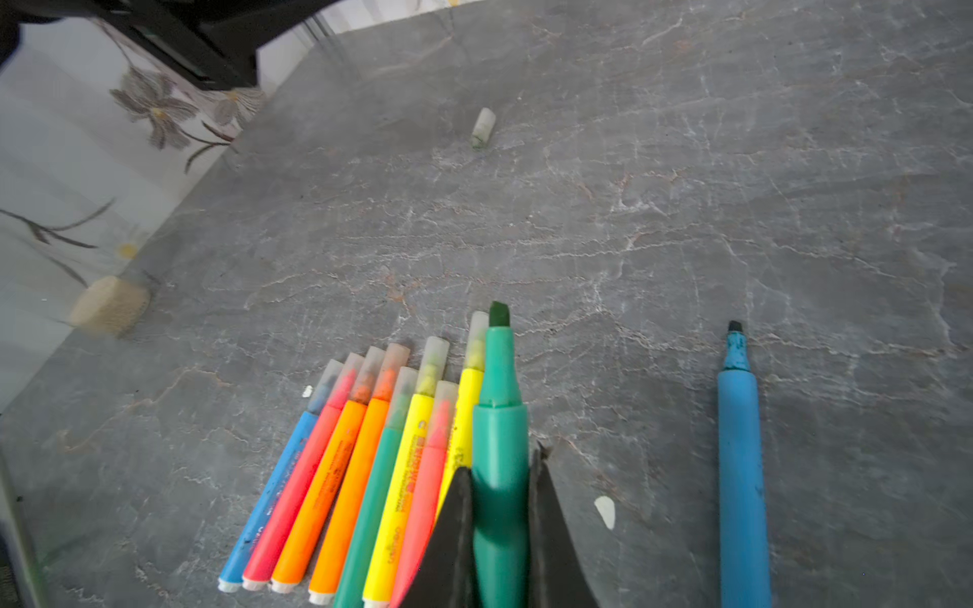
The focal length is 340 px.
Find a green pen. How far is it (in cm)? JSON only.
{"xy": [501, 467], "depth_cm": 8.4}
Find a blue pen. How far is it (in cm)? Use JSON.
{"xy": [745, 556], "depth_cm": 12.8}
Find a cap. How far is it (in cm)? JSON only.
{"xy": [437, 347], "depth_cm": 22.3}
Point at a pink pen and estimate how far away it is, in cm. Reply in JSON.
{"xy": [420, 524], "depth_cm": 17.5}
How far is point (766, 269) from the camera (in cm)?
18.3
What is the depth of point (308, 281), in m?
0.320
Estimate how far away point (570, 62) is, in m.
0.329
